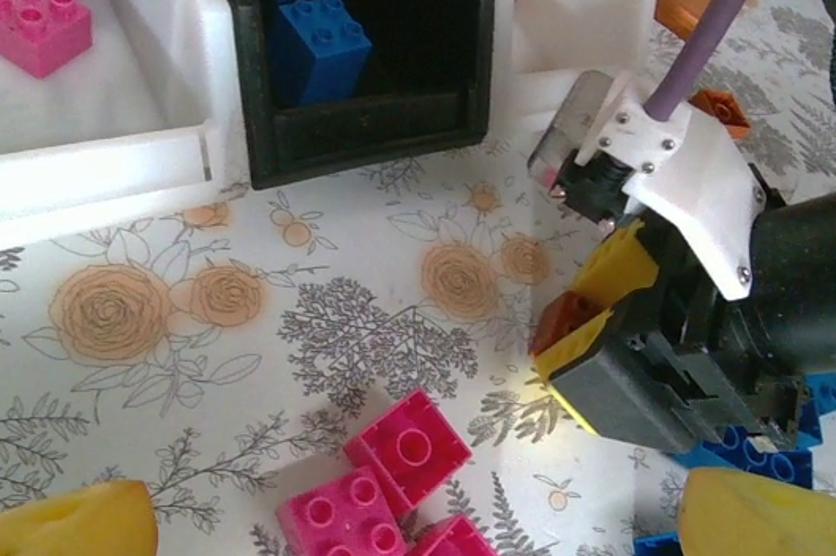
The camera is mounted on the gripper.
The vertical direction in the picture that takes the blue lego @ column 316, row 49 to the pink brick @ column 342, row 531 is down.
From the camera's view, the pink brick @ column 342, row 531 is located, with respect to the hand, on the left.
Horizontal direction the blue lego @ column 316, row 49 must be moved in the image to align with the gripper: right.
